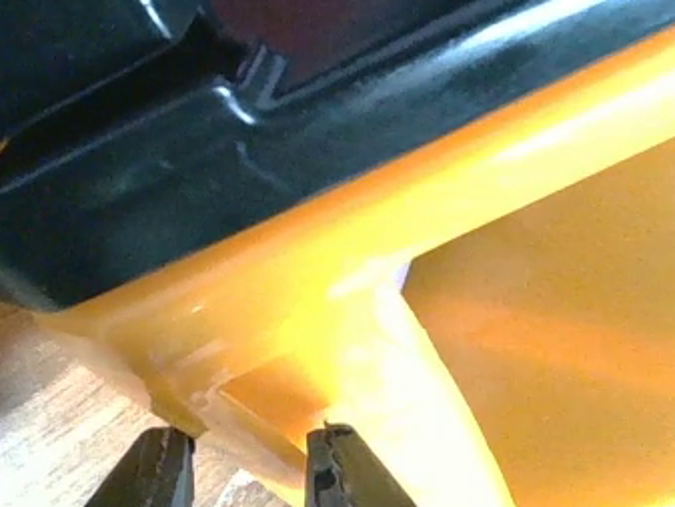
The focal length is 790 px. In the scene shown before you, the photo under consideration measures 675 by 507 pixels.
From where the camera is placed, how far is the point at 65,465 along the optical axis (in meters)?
0.108

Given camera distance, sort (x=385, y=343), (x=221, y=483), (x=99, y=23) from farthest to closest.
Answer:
(x=221, y=483) > (x=385, y=343) > (x=99, y=23)

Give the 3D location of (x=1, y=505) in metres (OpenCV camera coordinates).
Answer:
(-0.043, 0.033, 0.099)

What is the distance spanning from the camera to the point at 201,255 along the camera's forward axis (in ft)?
0.188

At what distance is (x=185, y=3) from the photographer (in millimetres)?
46

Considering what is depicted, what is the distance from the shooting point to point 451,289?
170 mm

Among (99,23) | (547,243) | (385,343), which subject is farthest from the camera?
(547,243)

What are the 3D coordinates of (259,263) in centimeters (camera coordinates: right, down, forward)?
(-0.6, 0.1, 5.8)

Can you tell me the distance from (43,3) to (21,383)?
71 mm

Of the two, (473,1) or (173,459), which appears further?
(173,459)

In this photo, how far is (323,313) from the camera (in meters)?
0.069

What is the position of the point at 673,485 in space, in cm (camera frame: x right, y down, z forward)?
(5.5, 3.8, 13.9)

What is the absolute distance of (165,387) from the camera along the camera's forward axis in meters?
0.069

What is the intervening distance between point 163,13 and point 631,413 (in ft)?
0.417

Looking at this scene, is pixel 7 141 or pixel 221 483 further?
pixel 221 483

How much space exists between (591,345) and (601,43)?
0.372ft

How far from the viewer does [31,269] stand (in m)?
0.053

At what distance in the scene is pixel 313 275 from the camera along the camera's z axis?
62 millimetres

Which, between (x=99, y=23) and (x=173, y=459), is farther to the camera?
(x=173, y=459)

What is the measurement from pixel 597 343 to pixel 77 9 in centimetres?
13.6

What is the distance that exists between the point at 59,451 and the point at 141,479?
0.035 meters

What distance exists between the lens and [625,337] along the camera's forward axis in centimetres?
15.6

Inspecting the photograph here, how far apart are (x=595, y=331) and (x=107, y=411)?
0.094 metres
